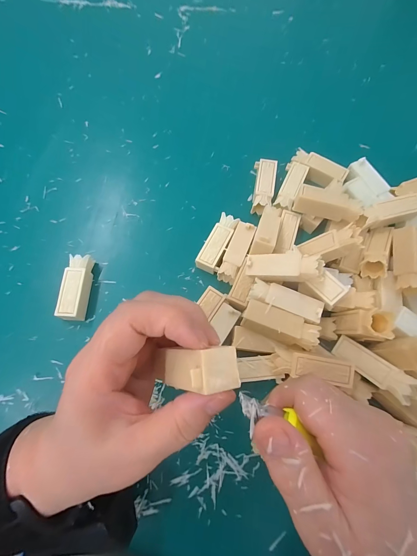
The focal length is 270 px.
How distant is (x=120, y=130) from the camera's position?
0.34m

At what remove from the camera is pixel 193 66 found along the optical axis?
37.8 centimetres

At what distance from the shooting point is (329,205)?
261mm

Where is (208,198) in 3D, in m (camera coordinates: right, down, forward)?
(0.000, -0.091, 0.309)

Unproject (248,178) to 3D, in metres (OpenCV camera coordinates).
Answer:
(0.047, -0.116, 0.317)

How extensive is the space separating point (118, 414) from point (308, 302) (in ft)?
0.55

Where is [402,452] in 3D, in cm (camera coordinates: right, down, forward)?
(9.0, 8.0, 12.5)

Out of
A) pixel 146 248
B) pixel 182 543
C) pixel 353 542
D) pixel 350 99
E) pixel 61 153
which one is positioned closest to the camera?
pixel 353 542

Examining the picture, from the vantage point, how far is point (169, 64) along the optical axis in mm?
378

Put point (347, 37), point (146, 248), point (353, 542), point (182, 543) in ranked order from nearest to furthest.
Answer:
point (353, 542) → point (182, 543) → point (146, 248) → point (347, 37)

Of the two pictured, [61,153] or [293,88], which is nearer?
[61,153]

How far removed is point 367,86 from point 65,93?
1.325ft

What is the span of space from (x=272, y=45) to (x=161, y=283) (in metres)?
0.39

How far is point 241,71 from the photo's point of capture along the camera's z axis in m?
0.38

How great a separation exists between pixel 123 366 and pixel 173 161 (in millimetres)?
267

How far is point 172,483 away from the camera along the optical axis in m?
0.22

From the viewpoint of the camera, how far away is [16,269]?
27.5 cm

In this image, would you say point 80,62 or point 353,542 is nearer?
point 353,542

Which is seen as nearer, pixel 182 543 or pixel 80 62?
pixel 182 543

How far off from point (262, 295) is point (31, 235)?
25.0 centimetres

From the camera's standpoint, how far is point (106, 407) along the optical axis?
0.402ft

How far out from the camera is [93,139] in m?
0.33

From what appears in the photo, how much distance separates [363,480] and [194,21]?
566 mm
